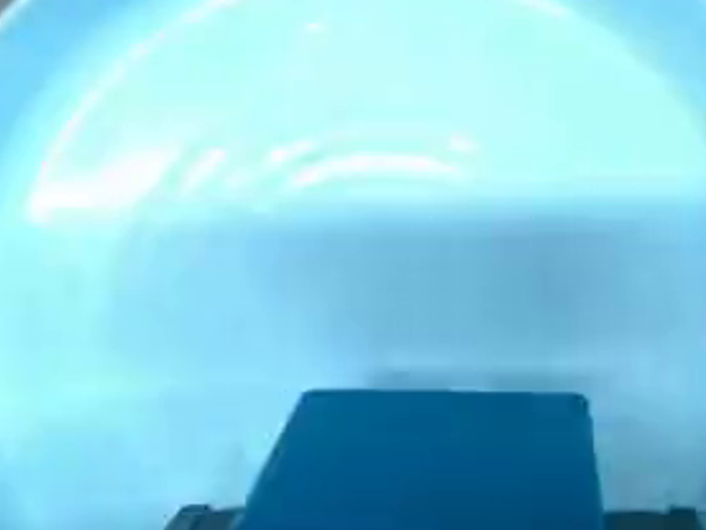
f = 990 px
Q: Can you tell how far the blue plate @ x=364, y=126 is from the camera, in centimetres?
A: About 20.3 centimetres.
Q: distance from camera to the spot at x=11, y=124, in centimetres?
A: It's roughly 20.0 centimetres from the lens.
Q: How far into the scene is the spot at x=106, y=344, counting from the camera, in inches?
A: It's about 8.1 inches away.
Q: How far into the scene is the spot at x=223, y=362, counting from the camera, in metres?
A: Estimated at 0.206 metres.
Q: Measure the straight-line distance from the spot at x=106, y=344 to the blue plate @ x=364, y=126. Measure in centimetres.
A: Straight line: 6.7 centimetres.
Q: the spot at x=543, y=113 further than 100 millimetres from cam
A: Yes.
